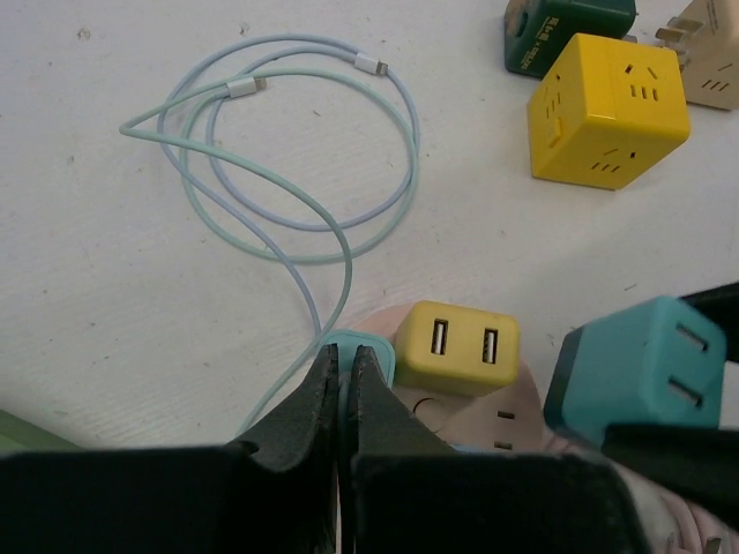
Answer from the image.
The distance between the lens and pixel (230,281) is 226 mm.
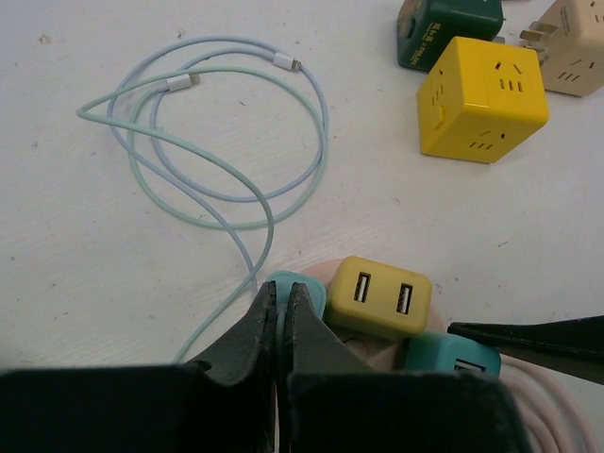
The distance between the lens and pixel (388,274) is 153 mm.
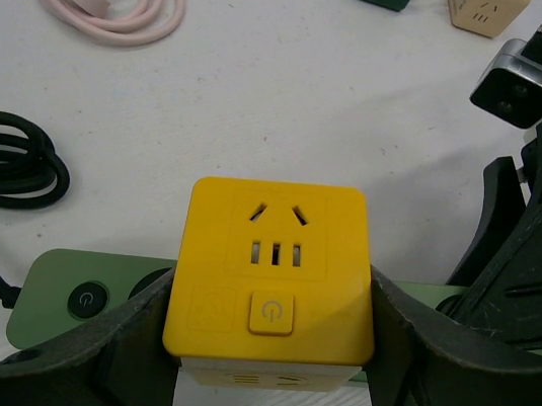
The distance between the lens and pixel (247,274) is 113 mm.
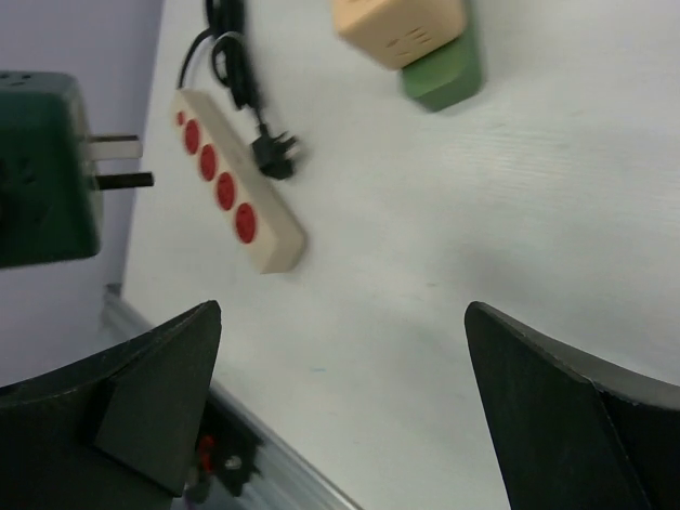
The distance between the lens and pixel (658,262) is 210 mm.
